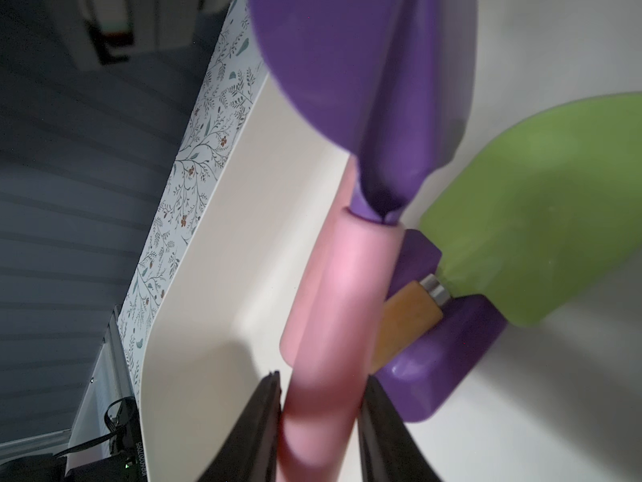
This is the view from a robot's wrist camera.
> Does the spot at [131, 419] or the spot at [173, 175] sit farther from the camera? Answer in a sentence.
As for the spot at [131, 419] and the spot at [173, 175], the farther away is the spot at [173, 175].
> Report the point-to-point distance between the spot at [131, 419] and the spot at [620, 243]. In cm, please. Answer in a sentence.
The distance from the spot at [131, 419] to the spot at [620, 243] is 50.9 cm.
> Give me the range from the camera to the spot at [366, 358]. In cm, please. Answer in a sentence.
Relative to the camera, the spot at [366, 358] sits at a depth of 7.2 cm.
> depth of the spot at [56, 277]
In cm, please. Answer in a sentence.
Measured from the camera, the spot at [56, 277] is 45.3 cm away.
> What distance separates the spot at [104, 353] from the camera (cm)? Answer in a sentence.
The camera is separated from the spot at [104, 353] by 50.8 cm.
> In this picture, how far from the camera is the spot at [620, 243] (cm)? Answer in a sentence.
From the lens, the spot at [620, 243] is about 10.3 cm away.
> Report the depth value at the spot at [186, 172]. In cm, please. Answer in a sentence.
Looking through the camera, the spot at [186, 172] is about 41.7 cm away.
